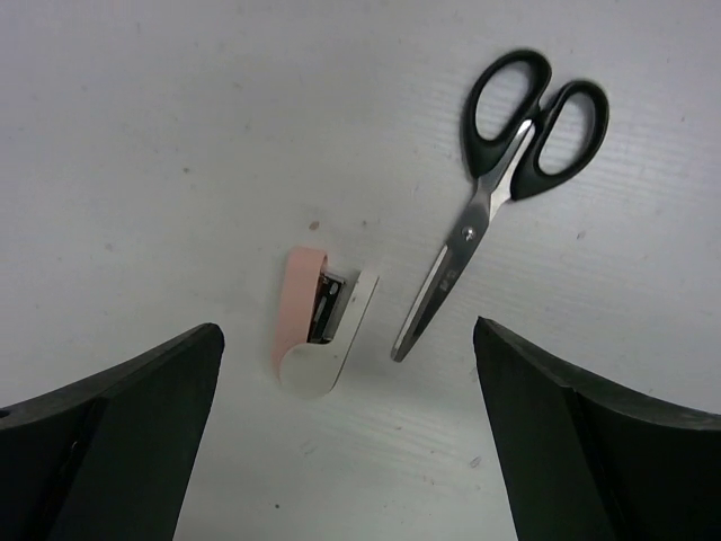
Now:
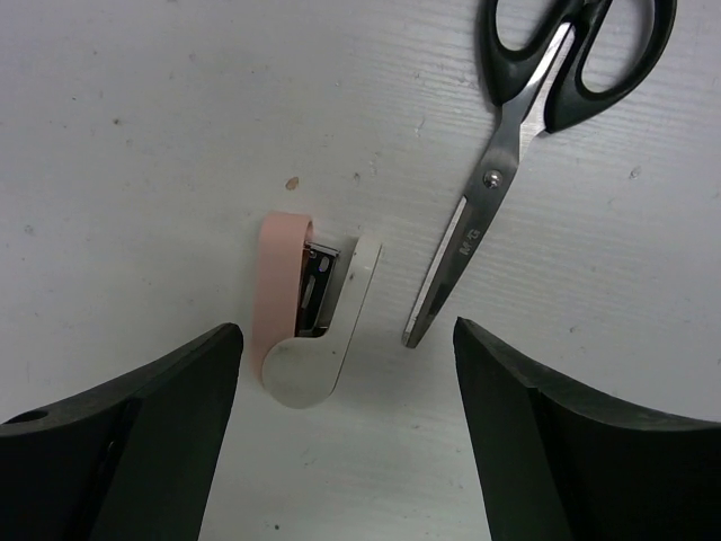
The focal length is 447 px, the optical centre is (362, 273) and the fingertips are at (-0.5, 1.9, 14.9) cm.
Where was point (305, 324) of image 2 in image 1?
[316, 333]
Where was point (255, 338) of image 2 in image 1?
[276, 342]
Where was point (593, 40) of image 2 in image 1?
[547, 135]
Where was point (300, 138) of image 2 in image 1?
[322, 192]
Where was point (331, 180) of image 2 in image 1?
[344, 225]
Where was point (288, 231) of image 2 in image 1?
[308, 262]
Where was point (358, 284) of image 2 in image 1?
[358, 306]
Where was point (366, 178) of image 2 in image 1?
[371, 226]
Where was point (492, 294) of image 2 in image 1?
[465, 323]
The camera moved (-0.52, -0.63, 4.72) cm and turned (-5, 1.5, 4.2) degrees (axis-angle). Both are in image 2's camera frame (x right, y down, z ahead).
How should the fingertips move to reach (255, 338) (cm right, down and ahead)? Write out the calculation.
Match in image 1: (276, 342)
Lens distortion: small
Corrected for the turn = (276, 342) rotated by (5, -1.5, -4.2) degrees = (269, 309)
Shift in y = 309 - 338 = -29 px
Pixels from centre = 309 - 273 = 36 px
Depth = (focal length * move down - pixels from centre * move ahead) / shift = (447 * (-0.63) - 36 * 4.72) / (-29) = (-281.61 - 169.92) / (-29) = -451.53 / (-29) = 15.6 cm
Right of the camera = (x - centre x) * depth / focal length = (255 - 362) * 15.6 / 447 = -3.7 cm
Down from the camera = (y - centre y) * depth / focal length = (338 - 273) * 15.6 / 447 = 2.3 cm
Offset = (right, down, depth) - fingertips = (-3.7, 2.3, 15.6) - (-0.5, 1.9, 14.9) = (-3.2, 0.4, 0.7) cm
Would closing now pinch that exact spot? maybe
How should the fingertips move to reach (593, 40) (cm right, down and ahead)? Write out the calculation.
Match in image 1: (547, 135)
Lens distortion: small
Corrected for the turn = (547, 135) rotated by (5, -1.5, -4.2) degrees = (527, 79)
Shift in x = 527 - 593 = -66 px
Pixels from centre = 527 - 362 = 165 px
Depth = (focal length * move right - pixels from centre * move ahead) / shift = (447 * (-0.52) - 165 * 4.72) / (-66) = (-232.44 - 778.8) / (-66) = -1011.24 / (-66) = 15.3 cm
Right of the camera ≈ 8.0 cm
Down from the camera ≈ -8.1 cm
Offset = (right, down, depth) - fingertips = (8.0, -8.1, 15.3) - (-0.5, 1.9, 14.9) = (8.5, -10.0, 0.4) cm
Would closing now pinch that exact spot? no
